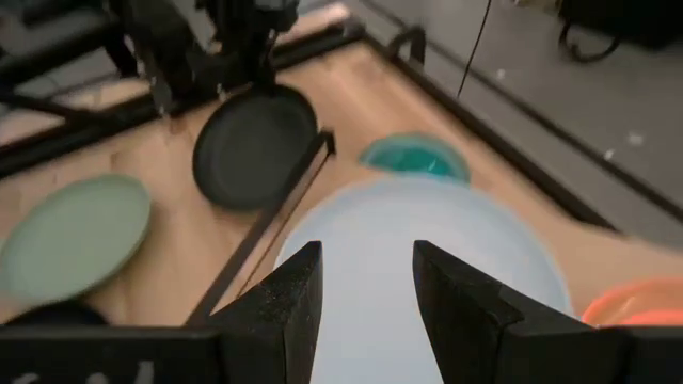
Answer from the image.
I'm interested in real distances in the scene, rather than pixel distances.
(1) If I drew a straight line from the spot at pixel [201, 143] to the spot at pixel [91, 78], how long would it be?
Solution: 56.7 cm
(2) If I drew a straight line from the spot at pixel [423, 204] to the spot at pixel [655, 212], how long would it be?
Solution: 156.1 cm
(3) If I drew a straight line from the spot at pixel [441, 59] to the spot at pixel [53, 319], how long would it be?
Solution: 216.5 cm
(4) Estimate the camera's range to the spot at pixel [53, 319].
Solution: 40.1 cm
